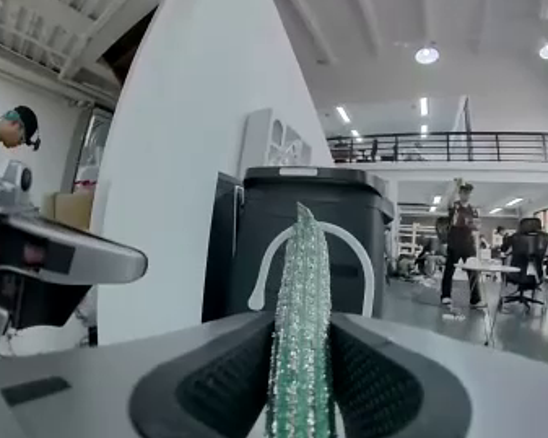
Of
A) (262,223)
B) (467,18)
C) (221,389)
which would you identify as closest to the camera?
(221,389)

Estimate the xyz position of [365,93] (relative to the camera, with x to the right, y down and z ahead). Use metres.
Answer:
(2.210, -3.106, 5.300)

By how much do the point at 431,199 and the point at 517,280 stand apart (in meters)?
3.662

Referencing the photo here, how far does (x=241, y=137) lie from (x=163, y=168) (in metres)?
1.500

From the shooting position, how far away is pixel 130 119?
0.662 m

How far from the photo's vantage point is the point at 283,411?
0.239 ft

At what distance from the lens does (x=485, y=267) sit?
4.212ft

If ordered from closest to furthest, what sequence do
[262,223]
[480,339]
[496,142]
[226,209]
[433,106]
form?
[262,223] < [226,209] < [480,339] < [496,142] < [433,106]

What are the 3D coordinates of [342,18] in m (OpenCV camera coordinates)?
(1.295, -4.096, 3.927)

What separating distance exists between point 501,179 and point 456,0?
148.19 inches

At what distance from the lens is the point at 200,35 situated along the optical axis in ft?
2.017

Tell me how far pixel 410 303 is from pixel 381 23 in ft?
17.339

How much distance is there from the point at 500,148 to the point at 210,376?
6.355m

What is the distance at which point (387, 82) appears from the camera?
15.950 feet

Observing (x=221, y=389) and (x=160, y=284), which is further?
(x=160, y=284)

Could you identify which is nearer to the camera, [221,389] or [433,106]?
[221,389]

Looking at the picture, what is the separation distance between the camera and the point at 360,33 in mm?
4185

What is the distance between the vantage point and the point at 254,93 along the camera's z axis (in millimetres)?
2176

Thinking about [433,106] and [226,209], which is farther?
[433,106]

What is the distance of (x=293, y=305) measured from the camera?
10.1cm

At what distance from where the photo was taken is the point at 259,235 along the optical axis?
2.859 feet

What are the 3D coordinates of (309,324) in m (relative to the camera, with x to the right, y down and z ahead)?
(0.014, 0.043, 0.095)

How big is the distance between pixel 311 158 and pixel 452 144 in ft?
13.207
